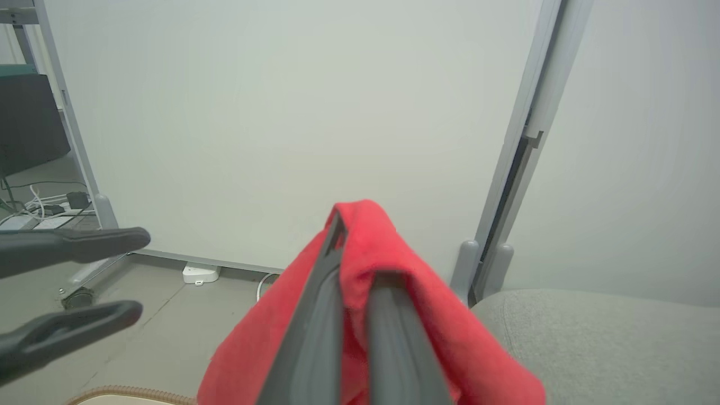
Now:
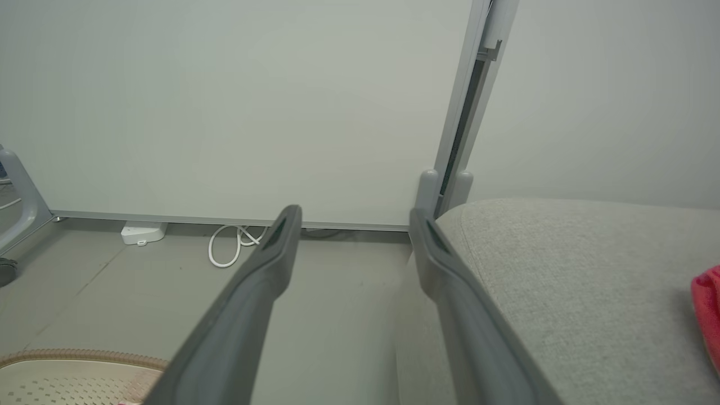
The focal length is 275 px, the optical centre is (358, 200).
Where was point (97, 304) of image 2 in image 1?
[157, 339]
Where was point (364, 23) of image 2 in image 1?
[417, 116]
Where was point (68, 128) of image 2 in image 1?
[157, 182]
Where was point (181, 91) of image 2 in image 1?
[255, 161]
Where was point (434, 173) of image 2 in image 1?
[474, 244]
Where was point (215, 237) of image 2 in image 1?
[262, 283]
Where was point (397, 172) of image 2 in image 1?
[438, 240]
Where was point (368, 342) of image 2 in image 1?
out of view
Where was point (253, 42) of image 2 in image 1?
[320, 126]
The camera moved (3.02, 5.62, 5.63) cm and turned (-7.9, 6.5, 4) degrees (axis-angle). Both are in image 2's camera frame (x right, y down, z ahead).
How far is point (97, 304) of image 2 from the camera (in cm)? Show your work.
Match in image 1: (157, 339)
Lens distortion: too large to triangulate
Depth ~ 54.5 cm
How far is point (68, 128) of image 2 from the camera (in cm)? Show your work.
Match in image 1: (157, 182)
Lens distortion: too large to triangulate
Depth ~ 54.5 cm
